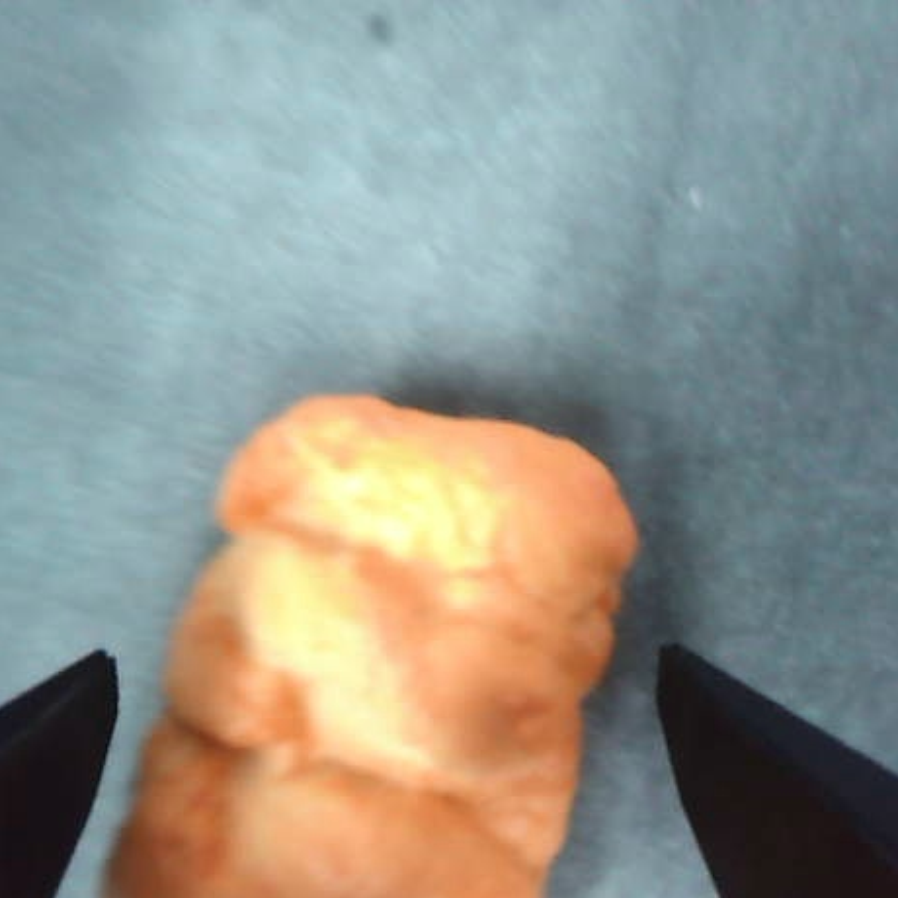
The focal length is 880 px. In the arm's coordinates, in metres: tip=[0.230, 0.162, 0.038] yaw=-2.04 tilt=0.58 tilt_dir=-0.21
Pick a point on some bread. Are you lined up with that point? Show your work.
Bread: at (391, 686)
Spot straight below the gripper: (393, 677)
Error right in the image ≈ 0.003 m
Error up in the image ≈ 0.000 m
Image right, in the arm's axes = (cos(yaw), sin(yaw)) = (cos(-2.04), sin(-2.04)) = (-0.452, -0.892)
Image up, in the arm's axes = (-sin(yaw), cos(yaw)) = (0.892, -0.452)
Move = error right × image right + error up × image up = 0.003 × (-0.452, -0.892) + 0.000 × (0.892, -0.452) = (-0.001, -0.003) m
Goal = tip + move = (0.230, 0.162) + (-0.001, -0.003) = (0.229, 0.159) m
Length of the move = √((-0.001)² + (-0.003)²) = 0.003 m
Lined up (within 0.02 m)? 0.003 < 0.02, so yes
